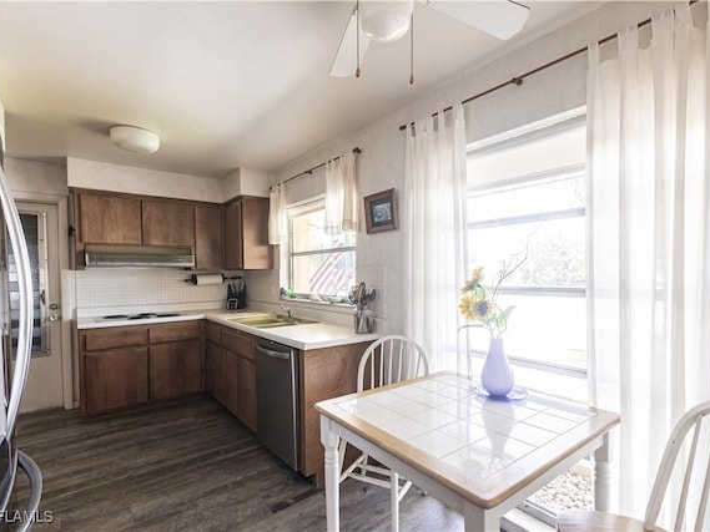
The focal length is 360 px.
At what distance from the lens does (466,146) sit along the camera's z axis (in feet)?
6.33

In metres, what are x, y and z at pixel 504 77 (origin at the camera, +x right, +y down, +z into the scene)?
(0.76, -0.95, 1.77)

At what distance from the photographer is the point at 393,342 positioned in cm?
230

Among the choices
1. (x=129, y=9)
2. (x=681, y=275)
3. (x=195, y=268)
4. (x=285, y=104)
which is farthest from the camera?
(x=195, y=268)

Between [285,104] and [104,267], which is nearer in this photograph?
[285,104]

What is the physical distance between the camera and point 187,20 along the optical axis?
1.53 m

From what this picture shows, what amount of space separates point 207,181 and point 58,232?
1.48m

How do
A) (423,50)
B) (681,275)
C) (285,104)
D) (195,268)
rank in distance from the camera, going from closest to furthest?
(681,275) < (423,50) < (285,104) < (195,268)

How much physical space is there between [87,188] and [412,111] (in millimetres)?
3061

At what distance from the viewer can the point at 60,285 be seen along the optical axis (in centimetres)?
358

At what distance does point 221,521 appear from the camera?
1.89 meters

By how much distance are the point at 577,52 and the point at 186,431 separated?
358 centimetres

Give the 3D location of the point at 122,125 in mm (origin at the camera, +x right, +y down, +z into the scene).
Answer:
(-1655, -1008, 2612)

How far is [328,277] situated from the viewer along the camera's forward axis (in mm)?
3252

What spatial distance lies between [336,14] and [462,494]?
1.75 metres

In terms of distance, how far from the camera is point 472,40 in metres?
1.65

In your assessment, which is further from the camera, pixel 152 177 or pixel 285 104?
pixel 152 177

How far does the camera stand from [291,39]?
1.65m

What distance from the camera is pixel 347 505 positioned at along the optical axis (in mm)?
1988

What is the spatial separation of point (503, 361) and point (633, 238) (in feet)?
2.21

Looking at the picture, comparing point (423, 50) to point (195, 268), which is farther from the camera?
point (195, 268)

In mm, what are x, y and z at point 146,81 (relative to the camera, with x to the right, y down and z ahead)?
(-1149, -1021, 2016)

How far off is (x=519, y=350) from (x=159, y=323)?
10.5 feet
